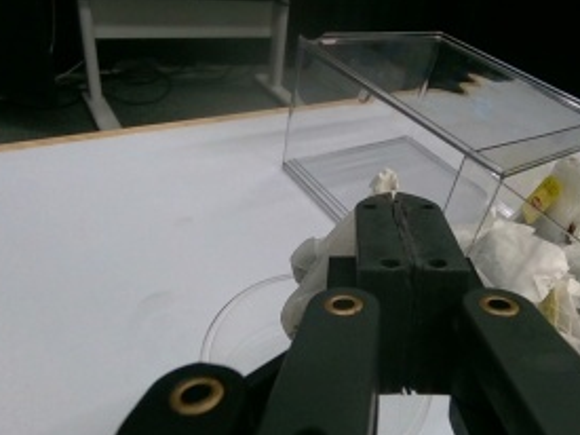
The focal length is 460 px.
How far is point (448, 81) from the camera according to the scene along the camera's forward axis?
399 millimetres

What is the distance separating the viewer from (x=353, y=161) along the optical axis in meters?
0.306

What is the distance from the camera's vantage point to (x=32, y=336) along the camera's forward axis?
24.5 cm

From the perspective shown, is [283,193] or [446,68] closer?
[283,193]

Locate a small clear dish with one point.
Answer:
(239,328)

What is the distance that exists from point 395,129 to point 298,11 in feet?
6.326

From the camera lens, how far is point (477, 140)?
0.388m

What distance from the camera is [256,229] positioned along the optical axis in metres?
0.327

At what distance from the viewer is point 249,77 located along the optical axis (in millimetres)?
2142

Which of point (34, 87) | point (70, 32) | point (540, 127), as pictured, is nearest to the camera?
point (540, 127)

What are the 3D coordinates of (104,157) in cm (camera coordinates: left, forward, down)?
(14.2, 37.4, -4.7)

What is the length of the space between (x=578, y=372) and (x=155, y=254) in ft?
0.893

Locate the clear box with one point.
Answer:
[450,112]

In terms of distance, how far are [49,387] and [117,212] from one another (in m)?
0.129

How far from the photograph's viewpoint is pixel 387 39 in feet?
1.199

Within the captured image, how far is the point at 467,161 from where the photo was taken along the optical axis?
0.736 feet

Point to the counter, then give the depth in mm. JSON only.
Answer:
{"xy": [60, 229], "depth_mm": 307}

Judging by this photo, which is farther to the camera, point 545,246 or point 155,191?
point 155,191

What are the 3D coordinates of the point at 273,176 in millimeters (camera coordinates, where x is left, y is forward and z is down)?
(13, 382, -34)

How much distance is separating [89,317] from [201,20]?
168.5cm
